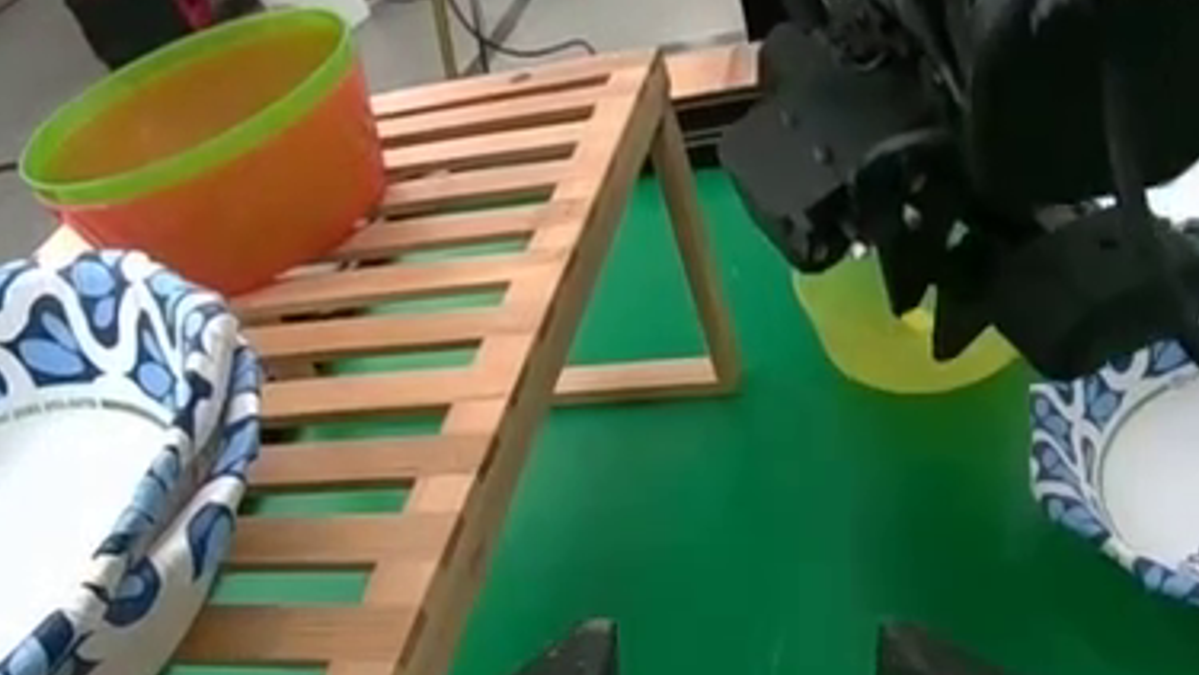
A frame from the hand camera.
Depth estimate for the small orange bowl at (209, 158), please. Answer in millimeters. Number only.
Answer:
305
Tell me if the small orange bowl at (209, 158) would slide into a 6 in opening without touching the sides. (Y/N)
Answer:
Y.
